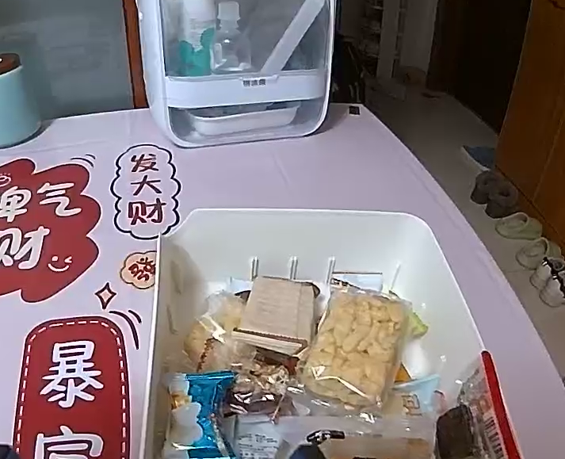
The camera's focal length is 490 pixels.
Of the surface at (258, 77) and the surface at (412, 18), the shallower in depth is the surface at (258, 77).
The surface at (431, 285) is at a depth of 42.2 centimetres.
The surface at (521, 254) is farther from the camera than the surface at (379, 449) by 153.6 centimetres.
Looking through the camera, the surface at (521, 422) is about 38.4 centimetres away.
The photo places the surface at (4, 73) at a depth of 61.4 centimetres.
